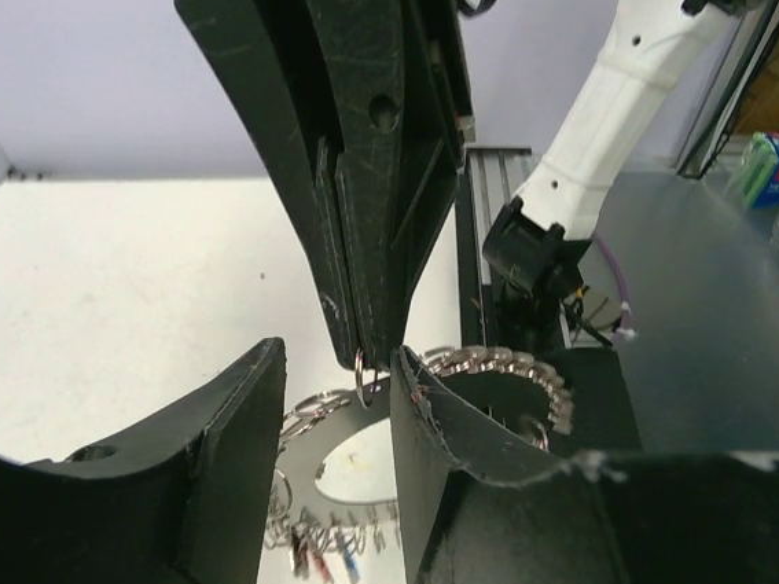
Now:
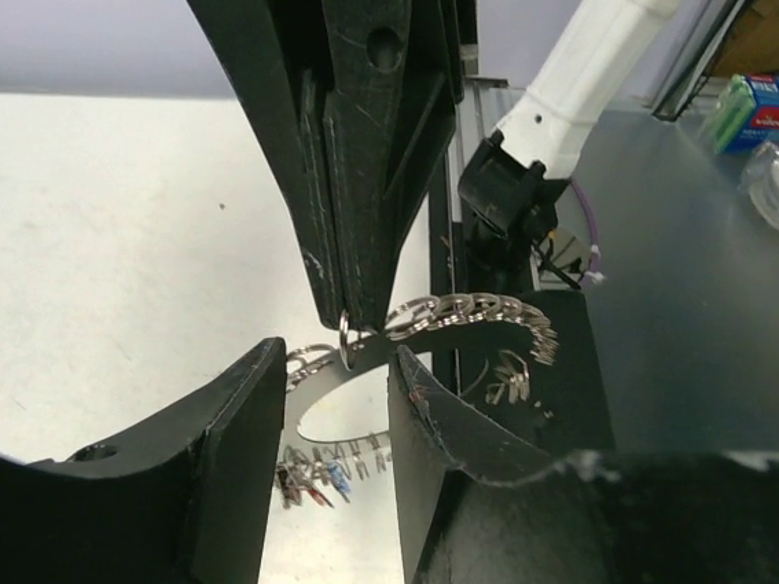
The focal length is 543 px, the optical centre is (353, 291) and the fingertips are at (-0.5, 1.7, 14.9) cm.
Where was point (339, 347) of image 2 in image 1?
[356, 388]
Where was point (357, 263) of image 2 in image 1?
[369, 302]
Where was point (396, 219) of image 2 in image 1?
[406, 265]
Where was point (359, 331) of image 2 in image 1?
[374, 371]
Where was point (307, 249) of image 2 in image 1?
[323, 292]
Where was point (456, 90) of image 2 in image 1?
[456, 153]
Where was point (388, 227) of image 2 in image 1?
[398, 271]
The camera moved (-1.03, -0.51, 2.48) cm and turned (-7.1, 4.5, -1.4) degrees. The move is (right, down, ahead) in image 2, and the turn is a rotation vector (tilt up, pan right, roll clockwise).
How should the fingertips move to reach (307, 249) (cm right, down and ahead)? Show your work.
In image 1: (323, 292)
Lens distortion: small
Corrected for the turn = (323, 292) rotated by (7.1, -4.5, 1.4) degrees = (280, 223)
Parallax in x = 280 - 307 = -27 px
Pixels from centre = 280 - 353 = -73 px
Depth = (focal length * move right - pixels from centre * move ahead) / parallax = (543 * (-1.03) - (-73) * 2.48) / (-27) = (-559.29 - (-181.04)) / (-27) = -378.25 / (-27) = 14.0 cm
Right of the camera = (x - centre x) * depth / focal length = (307 - 353) * 14.0 / 543 = -1.2 cm
Down from the camera = (y - centre y) * depth / focal length = (249 - 291) * 14.0 / 543 = -1.1 cm
Offset = (right, down, depth) - fingertips = (-1.2, -1.1, 14.0) - (-0.5, 1.7, 14.9) = (-0.7, -2.8, -0.9) cm
Between the fingers? no
